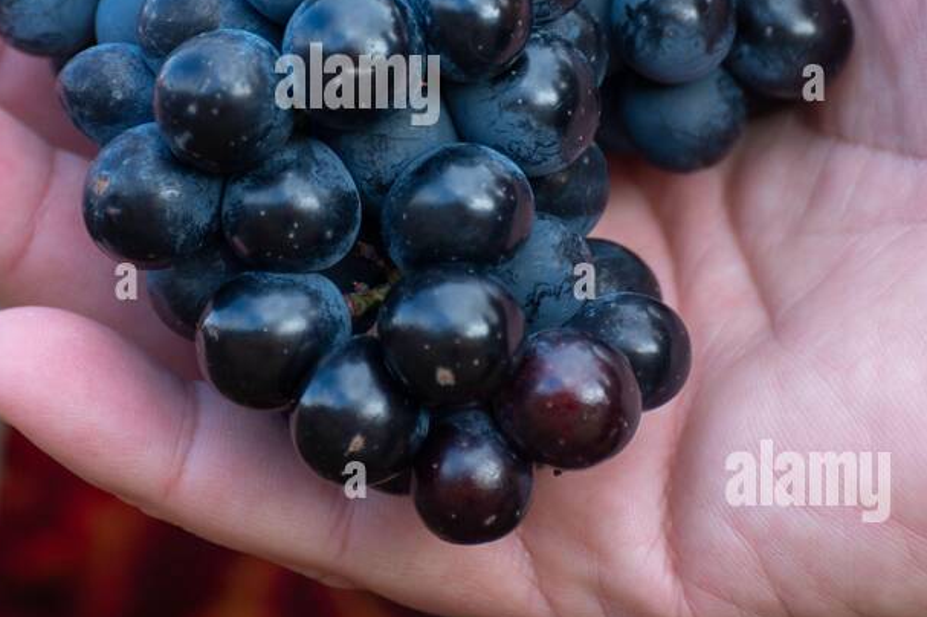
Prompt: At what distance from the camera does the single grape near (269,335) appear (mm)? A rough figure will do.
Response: The distance from the camera to the single grape near (269,335) is 248 mm.

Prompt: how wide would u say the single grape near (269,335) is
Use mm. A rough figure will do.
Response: In reality, the single grape near (269,335) is 14 mm wide.

